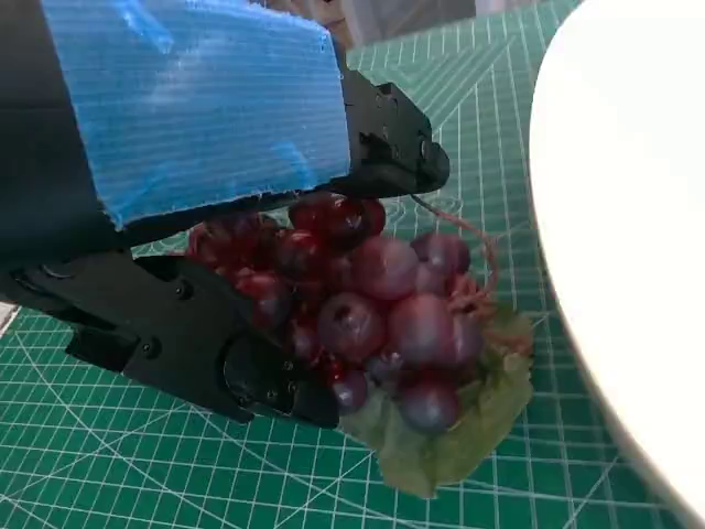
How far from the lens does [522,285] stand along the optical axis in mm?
159

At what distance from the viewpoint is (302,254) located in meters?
0.12

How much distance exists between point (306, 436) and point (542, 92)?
0.438 ft

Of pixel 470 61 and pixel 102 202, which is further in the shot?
pixel 470 61

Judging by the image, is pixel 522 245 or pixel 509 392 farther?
pixel 522 245

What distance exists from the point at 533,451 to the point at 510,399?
1.7cm

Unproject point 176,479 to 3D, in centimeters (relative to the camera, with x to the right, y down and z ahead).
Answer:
(-6.3, 7.7, 15.5)

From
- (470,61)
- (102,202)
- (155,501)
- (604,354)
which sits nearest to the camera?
(102,202)

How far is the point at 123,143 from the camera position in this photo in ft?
0.17

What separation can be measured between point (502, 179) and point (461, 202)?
22mm

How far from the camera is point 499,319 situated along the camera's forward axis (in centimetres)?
14.1

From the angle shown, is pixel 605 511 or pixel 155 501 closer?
pixel 605 511

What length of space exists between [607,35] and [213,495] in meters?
0.21

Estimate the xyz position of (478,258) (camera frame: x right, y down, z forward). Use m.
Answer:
(0.051, -0.004, 0.172)

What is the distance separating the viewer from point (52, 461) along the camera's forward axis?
0.583ft

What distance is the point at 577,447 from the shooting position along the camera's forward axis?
122 millimetres

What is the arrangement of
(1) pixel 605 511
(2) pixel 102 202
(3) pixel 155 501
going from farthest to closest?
(3) pixel 155 501 → (1) pixel 605 511 → (2) pixel 102 202

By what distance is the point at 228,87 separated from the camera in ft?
0.20

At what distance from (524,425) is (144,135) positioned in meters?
0.13

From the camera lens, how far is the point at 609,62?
5.77 inches

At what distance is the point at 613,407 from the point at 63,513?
0.621 feet

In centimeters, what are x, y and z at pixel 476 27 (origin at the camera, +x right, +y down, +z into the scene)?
(8.5, -16.2, 28.9)

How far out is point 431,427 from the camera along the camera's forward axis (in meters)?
0.12
